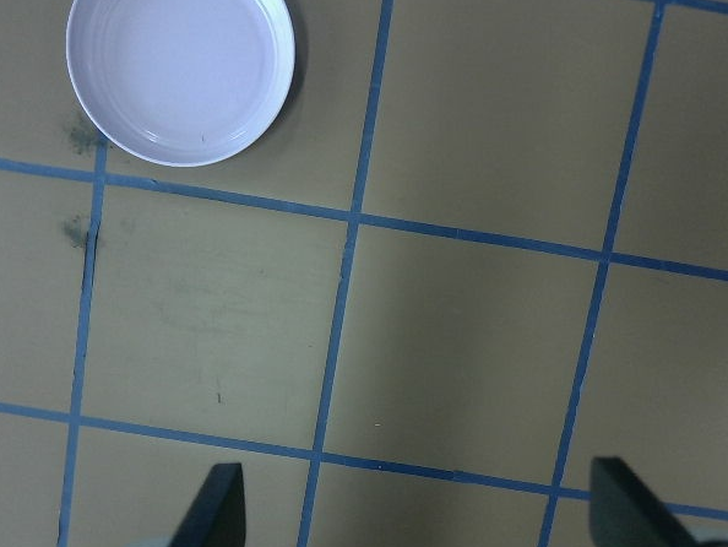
For this image, determine the depth of the lavender plate. In meters, please.
=> 0.513
What distance is there between pixel [519, 345] and pixel [533, 103]? In meters, please.
=> 0.228
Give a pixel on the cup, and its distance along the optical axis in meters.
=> Cup not found.
